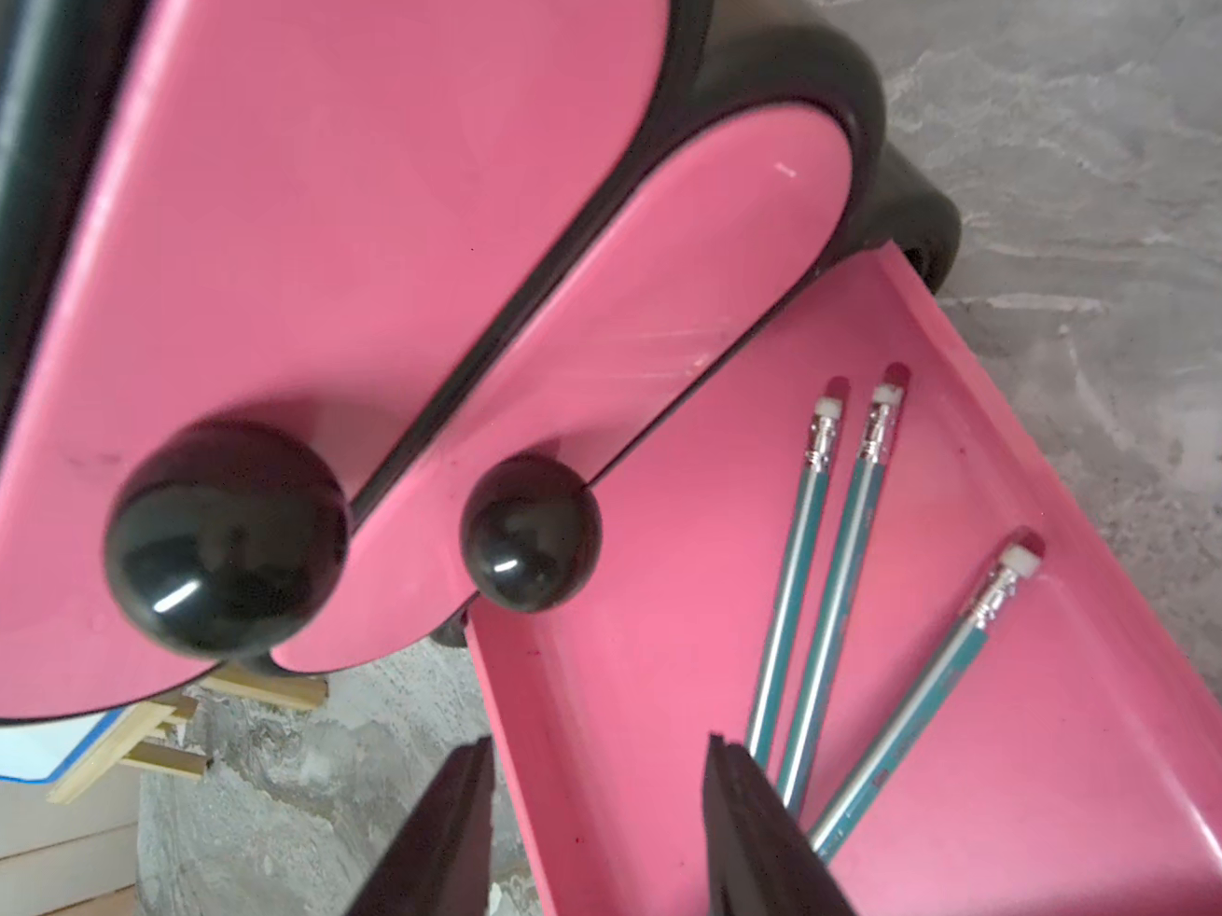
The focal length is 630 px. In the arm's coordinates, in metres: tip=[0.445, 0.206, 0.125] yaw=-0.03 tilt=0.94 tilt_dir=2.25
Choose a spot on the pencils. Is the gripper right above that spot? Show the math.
Pencils: pixel (839, 595)
Where the gripper would land: (859, 682)
Offset right in the image ≈ -0.002 m
Offset up in the image ≈ 0.022 m
Image right, in the arm's axes = (cos(yaw), sin(yaw)) = (cos(-0.03), sin(-0.03)) = (1.000, -0.030)
Image up, in the arm's axes = (-sin(yaw), cos(yaw)) = (0.030, 1.000)
Move = offset right * image right + offset up * image up = -0.002 * (1.000, -0.030) + 0.022 * (0.030, 1.000) = (-0.001, 0.022) m
Target = tip + move = (0.445, 0.206) + (-0.001, 0.022) = (0.444, 0.228) m
Distance to move = sqrt((-0.001)^2 + 0.022^2) = 0.022 m
Lined up (within 0.02 m)? 0.022 >= 0.02, so no
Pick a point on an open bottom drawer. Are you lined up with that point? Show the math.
Open bottom drawer: pixel (1050, 787)
Where the gripper would land: (859, 682)
Offset right in the image ≈ 0.040 m
Offset up in the image ≈ -0.016 m
Image right, in the arm's axes = (cos(yaw), sin(yaw)) = (cos(-0.03), sin(-0.03)) = (1.000, -0.030)
Image up, in the arm's axes = (-sin(yaw), cos(yaw)) = (0.030, 1.000)
Move = offset right * image right + offset up * image up = 0.040 * (1.000, -0.030) + (-0.016) * (0.030, 1.000) = (0.040, -0.017) m
Target = tip + move = (0.445, 0.206) + (0.040, -0.017) = (0.485, 0.189) m
Distance to move = sqrt(0.040^2 + (-0.017)^2) = 0.043 m
Lined up (within 0.02 m)? 0.043 >= 0.02, so no
